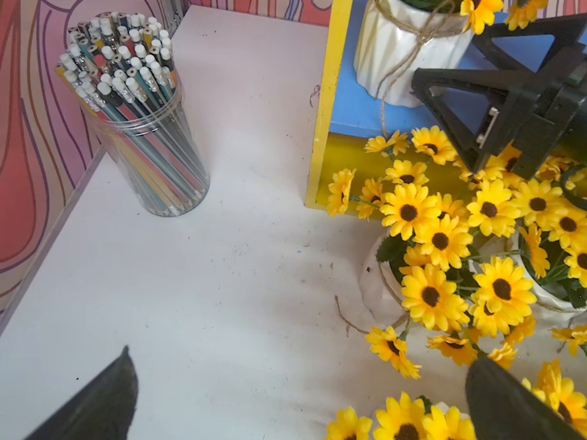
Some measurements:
approach-axis distance from the gripper tips to the outer pot at (385, 43):
21.7 centimetres
the sunflower at (408, 208) lateral offset relative to the gripper:
right 7.4 centimetres
the outer pot at (385, 43) left/right of gripper:
right
the sunflower at (408, 208) along-axis offset from the jaw tips:
13.4 centimetres
the outer pot at (385, 43) vert. offset from the gripper axis, wrist cam:
up 6.3 centimetres
